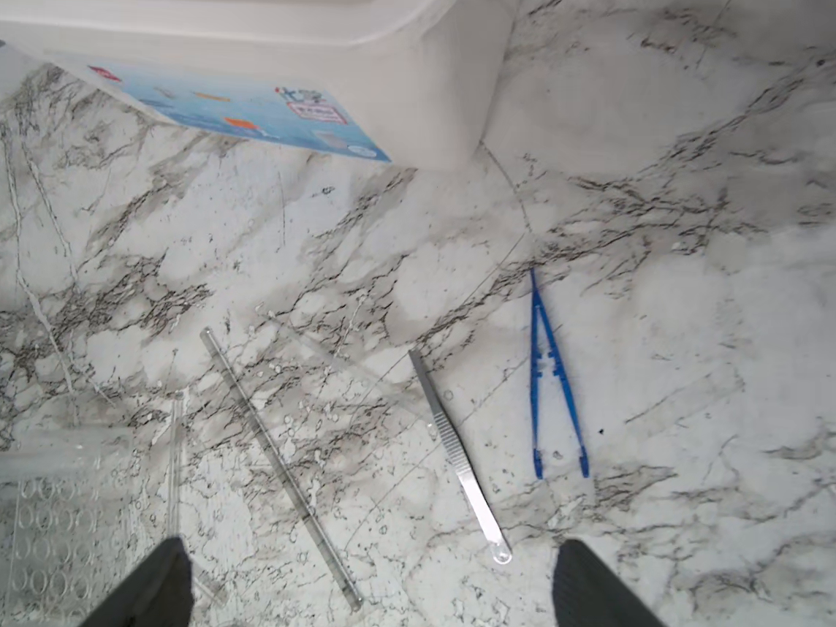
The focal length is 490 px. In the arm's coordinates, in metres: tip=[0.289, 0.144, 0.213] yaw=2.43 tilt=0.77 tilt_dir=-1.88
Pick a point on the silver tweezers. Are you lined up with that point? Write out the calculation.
Silver tweezers: pixel (459, 455)
Where the gripper would land, going straight down: (495, 464)
Error right in the picture ≈ -0.019 m
Error up in the picture ≈ 0.005 m
Picture right, in the arm's axes = (cos(yaw), sin(yaw)) = (cos(2.43), sin(2.43)) = (-0.757, 0.653)
Picture up, in the arm's axes = (-sin(yaw), cos(yaw)) = (-0.653, -0.757)
Move = error right × picture right + error up × picture up = -0.019 × (-0.757, 0.653) + 0.005 × (-0.653, -0.757) = (0.011, -0.016) m
Target = tip + move = (0.289, 0.144) + (0.011, -0.016) = (0.300, 0.128) m
Distance to move = √(0.011² + (-0.016)²) = 0.019 m
Lined up (within 0.02 m)? 0.019 < 0.02, so yes
